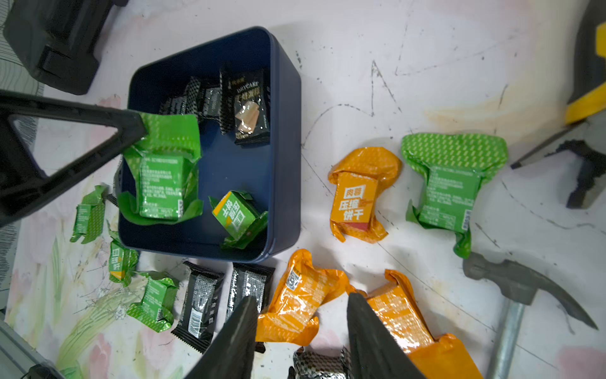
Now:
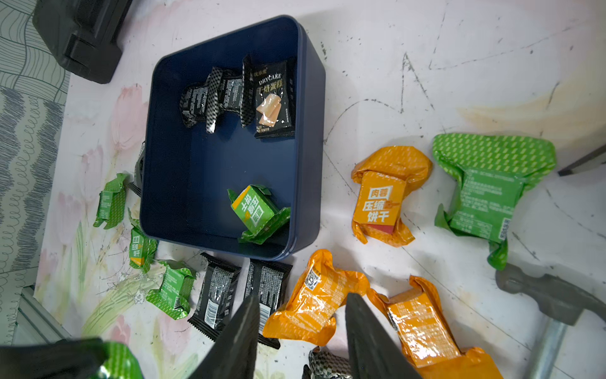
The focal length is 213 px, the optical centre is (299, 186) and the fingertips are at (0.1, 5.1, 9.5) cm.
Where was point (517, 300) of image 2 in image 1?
[482, 286]
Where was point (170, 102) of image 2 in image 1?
[149, 112]
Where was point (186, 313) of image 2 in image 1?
[169, 325]
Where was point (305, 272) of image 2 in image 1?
[286, 273]
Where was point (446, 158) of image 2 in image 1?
[413, 156]
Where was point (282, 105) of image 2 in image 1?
[260, 112]
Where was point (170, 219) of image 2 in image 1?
[151, 229]
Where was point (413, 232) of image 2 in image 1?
[387, 228]
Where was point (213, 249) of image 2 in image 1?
[196, 256]
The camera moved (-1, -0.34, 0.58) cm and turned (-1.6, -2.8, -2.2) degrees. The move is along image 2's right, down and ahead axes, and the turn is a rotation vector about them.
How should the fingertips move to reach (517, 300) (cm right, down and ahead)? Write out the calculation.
In image 1: (482, 286)
Lens distortion: small
With the camera's turn undone = (482, 286) rotated by (1.6, 2.8, 2.2) degrees = (494, 290)
Parallax in x = 494 - 517 = -23 px
Pixels from centre = 494 - 299 = 195 px
Depth = (focal length * move right - pixels from centre * move ahead) / parallax = (213 * (-1) - 195 * 0.58) / (-23) = (-213 - 113.1) / (-23) = -326.1 / (-23) = 14.2 cm
Right of the camera ≈ 14.6 cm
Down from the camera ≈ 7.1 cm
From the fingertips = (right, down, depth) - fingertips = (14.6, 7.1, 14.2) - (0.1, 5.1, 9.5) = (14.5, 2.0, 4.7) cm
Would closing now pinch that exact spot? no
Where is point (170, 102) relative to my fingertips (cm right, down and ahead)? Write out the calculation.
In image 1: (149, 112)
Lens distortion: small
With the camera's turn undone = (149, 112) rotated by (1.6, 2.8, 2.2) degrees = (166, 102)
Parallax in x = 166 - 170 = -4 px, too small to triangulate
Estimated depth ≈ 25.7 cm
Right of the camera ≈ -15.6 cm
Down from the camera ≈ -9.5 cm
From the fingertips = (right, down, depth) - fingertips = (-15.6, -9.5, 25.7) - (0.1, 5.1, 9.5) = (-15.7, -14.6, 16.2) cm
Would closing now pinch that exact spot? no
